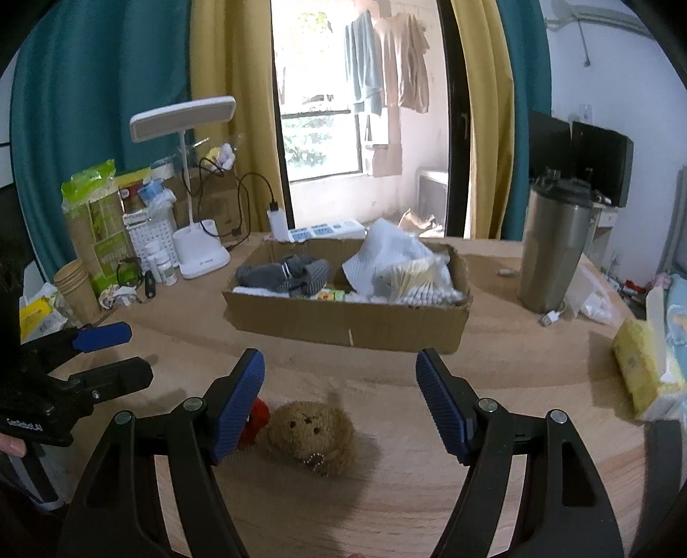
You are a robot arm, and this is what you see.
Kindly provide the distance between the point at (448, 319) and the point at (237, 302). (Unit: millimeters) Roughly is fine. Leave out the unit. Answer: 217
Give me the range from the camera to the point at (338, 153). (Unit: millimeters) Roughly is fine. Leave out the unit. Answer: 2244
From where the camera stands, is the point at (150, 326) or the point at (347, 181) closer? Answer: point at (150, 326)
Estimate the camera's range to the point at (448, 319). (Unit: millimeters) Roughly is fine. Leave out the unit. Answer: 221
